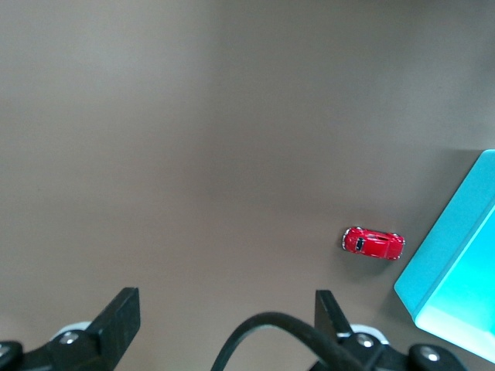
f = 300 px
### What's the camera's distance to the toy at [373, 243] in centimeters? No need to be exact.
46 cm

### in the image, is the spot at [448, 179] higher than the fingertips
yes

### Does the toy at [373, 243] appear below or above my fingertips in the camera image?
above

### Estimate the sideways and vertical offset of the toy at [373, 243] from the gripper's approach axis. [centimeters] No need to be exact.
20 cm to the right and 6 cm down

